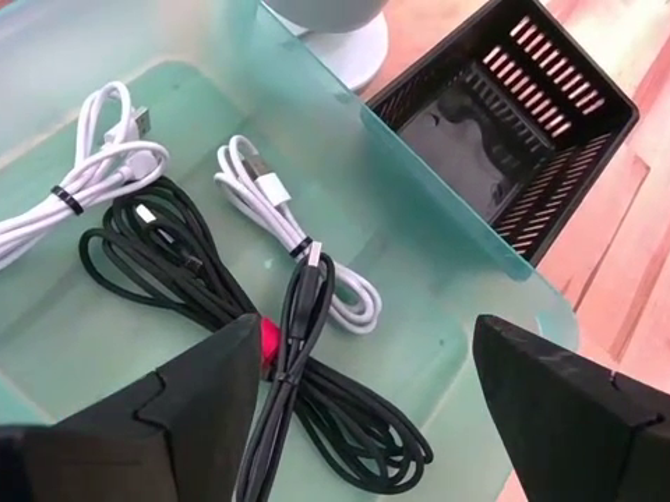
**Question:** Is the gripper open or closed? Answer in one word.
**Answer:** Open

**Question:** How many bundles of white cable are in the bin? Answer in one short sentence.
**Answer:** There are two bundles of white cable.

**Question:** What's the camera's distance to the spot at (49,137) (millimeters)? Answer in JSON.
**Answer:** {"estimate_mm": 216}

**Question:** Where along the depth axis is the spot at (631,386), counting from the camera (millimeters)? Answer in JSON.
**Answer:** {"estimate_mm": 70}

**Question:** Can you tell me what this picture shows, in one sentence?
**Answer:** A gripper is positioned over a translucent teal bin holding bundled black and white cables, with a black slotted basket beside it on a wooden surface.

**Question:** What's the z-distance of the teal bin located at (465,223) from the camera (millimeters)? Answer in JSON.
**Answer:** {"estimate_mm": 210}

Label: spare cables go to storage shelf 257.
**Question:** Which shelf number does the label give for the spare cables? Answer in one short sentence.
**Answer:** The label says shelf 257.

**Question:** Length of the straight line joining the teal bin located at (465,223) and the spot at (49,137) (millimeters)? Answer in JSON.
**Answer:** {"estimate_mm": 203}

